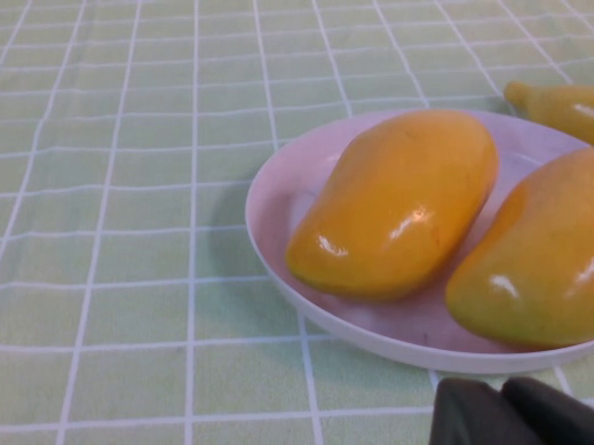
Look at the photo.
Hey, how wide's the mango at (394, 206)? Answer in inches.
The estimated width of the mango at (394, 206) is 2.5 in.
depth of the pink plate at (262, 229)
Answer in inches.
The distance between the lens and the pink plate at (262, 229) is 13.2 in.
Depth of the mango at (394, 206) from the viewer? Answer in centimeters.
Seen from the camera, the mango at (394, 206) lies at a depth of 27.7 cm.
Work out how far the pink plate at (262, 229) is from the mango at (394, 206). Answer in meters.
The vector from the pink plate at (262, 229) to the mango at (394, 206) has a length of 0.077 m.
